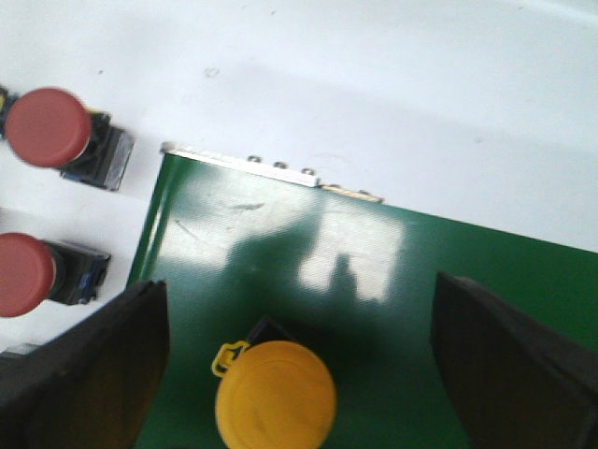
What's the grasp width for the red button near (49, 122)? Tell me briefly. -> Maybe 3.8 centimeters.
What's the camera depth reading for the red button near (49, 122)? Tell me briefly. -> Estimated at 21.6 centimeters.
Give me the depth of the yellow button near (277, 393). Tell me briefly. -> 14.1 centimeters, roughly.
